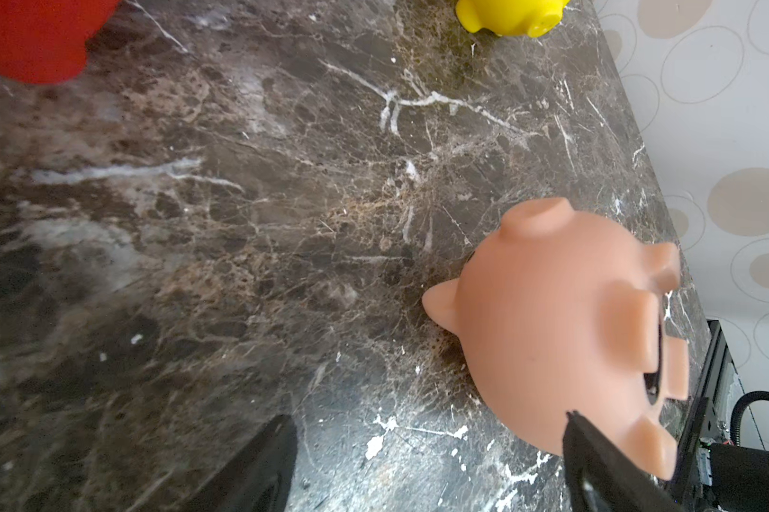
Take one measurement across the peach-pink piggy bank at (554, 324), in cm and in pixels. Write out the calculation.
Actual size ≈ 14.0 cm
Opposite edges: (424, 294), (687, 355)
Size in the image = √((687 − 424)² + (355 − 294)²) = 270 px
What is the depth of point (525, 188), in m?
0.286
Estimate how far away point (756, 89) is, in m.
0.485
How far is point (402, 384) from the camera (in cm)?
16.9
